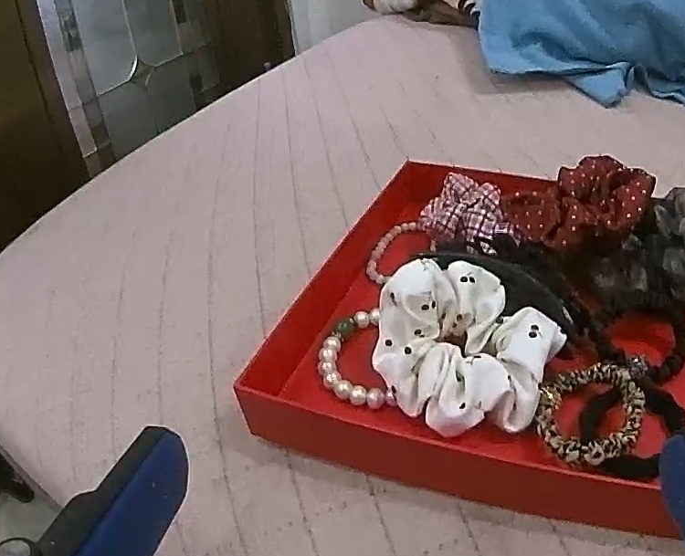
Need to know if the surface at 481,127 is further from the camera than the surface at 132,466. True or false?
true
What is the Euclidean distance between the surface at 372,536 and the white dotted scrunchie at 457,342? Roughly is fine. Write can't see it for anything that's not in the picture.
105 mm
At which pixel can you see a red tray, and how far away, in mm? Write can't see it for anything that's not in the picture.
430,454, 217 mm
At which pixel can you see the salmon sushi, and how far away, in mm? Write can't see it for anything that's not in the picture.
can't see it
